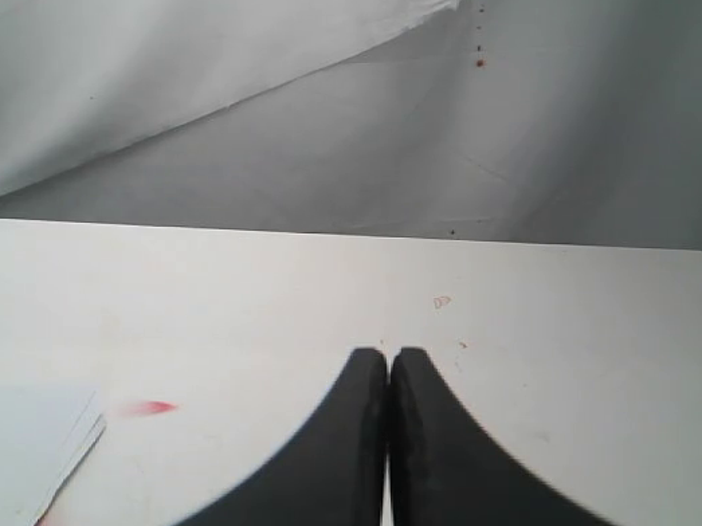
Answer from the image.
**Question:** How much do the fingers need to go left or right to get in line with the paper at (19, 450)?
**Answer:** 20.8 cm to the left

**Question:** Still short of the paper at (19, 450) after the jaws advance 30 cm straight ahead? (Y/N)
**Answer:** N

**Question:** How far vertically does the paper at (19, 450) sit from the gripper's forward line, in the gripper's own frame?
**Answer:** 17.3 cm down

